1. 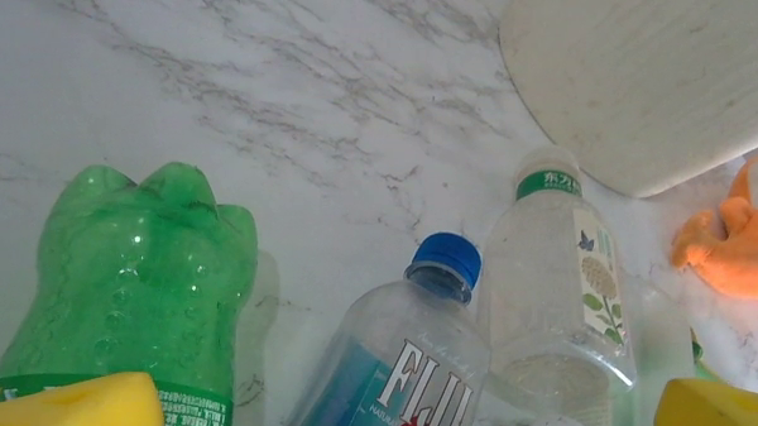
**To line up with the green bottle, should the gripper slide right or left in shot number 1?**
left

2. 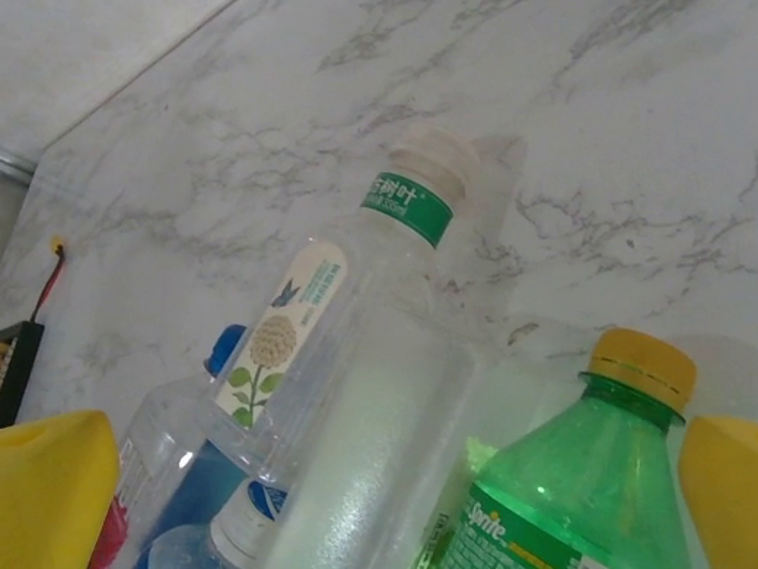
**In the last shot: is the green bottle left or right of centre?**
right

